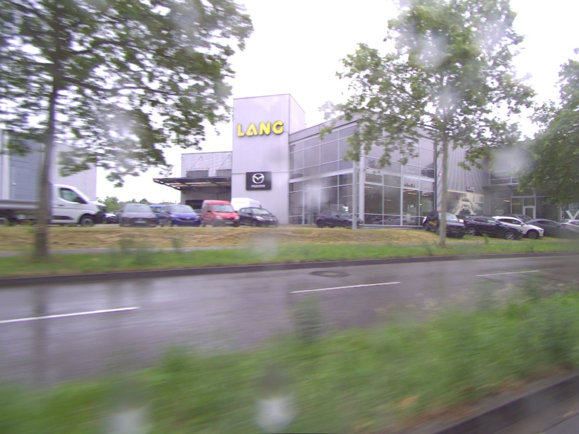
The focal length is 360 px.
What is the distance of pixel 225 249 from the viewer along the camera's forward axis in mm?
11549

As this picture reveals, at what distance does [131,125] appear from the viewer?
12605mm

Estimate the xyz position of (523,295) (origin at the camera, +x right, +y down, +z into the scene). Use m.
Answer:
(3.64, 1.18, 5.41)

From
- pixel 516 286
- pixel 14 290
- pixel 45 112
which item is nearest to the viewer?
pixel 516 286

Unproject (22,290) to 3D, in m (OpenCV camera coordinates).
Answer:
(-5.66, 1.50, 7.76)

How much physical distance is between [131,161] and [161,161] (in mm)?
3797

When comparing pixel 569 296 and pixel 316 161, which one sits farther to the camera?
pixel 316 161

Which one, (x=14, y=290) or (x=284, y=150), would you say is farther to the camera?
(x=284, y=150)

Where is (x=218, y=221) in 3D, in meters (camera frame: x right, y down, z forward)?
(-4.28, 0.27, 21.70)

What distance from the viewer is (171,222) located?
20.6m

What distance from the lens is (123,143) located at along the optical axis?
13170 mm

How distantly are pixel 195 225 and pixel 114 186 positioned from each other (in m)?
6.02

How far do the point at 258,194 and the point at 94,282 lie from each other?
31.6 meters

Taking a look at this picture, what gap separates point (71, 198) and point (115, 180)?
25.0ft

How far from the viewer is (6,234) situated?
1440cm

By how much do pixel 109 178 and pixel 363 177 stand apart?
21.1m

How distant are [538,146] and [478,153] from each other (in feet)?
25.6

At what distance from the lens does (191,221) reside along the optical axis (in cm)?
2084

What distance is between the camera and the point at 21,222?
1727 cm

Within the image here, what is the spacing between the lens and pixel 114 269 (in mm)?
8624

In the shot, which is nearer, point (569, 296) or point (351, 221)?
point (569, 296)

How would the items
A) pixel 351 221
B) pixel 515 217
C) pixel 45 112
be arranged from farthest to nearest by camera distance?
pixel 515 217 > pixel 351 221 > pixel 45 112

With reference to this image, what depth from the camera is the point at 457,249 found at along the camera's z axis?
576 inches
